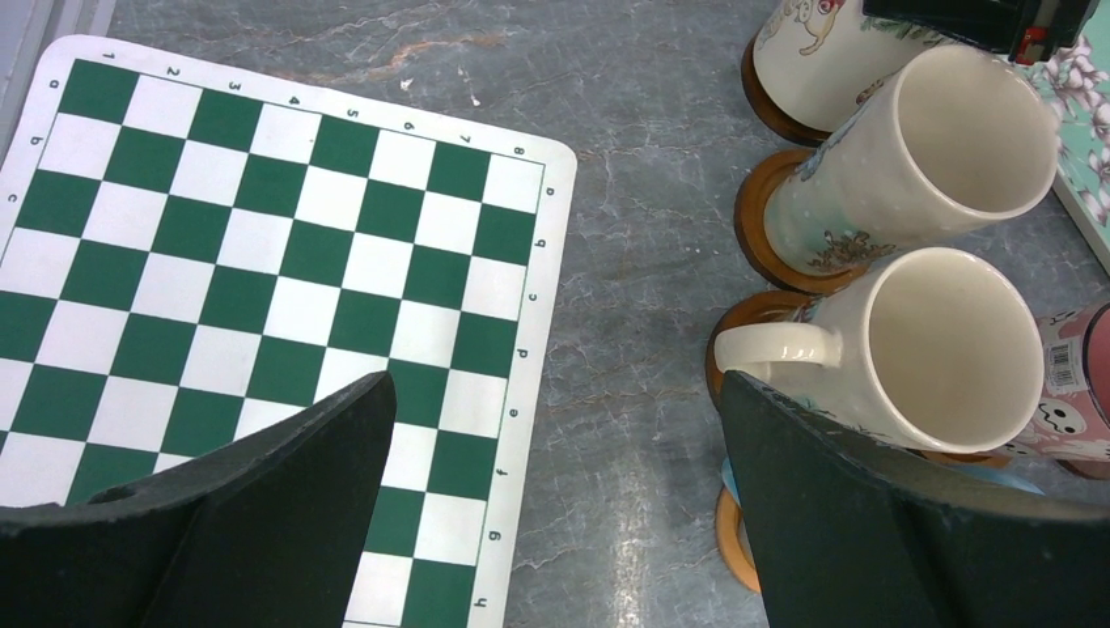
Question: Seen from the camera, which is farther off, the cup at column 884, row 202 or the brown wooden coaster at column 729, row 523?
Answer: The brown wooden coaster is farther.

Question: Roughly how far is the brown wooden coaster at column 729, row 523 from the cup at column 884, row 202 in the actual scene (millimetres)?
Answer: Around 210 millimeters, point to point.

Question: What's the minimum gripper opening that fits around the cup at column 884, row 202 (millimetres)?
Answer: Approximately 79 millimeters.

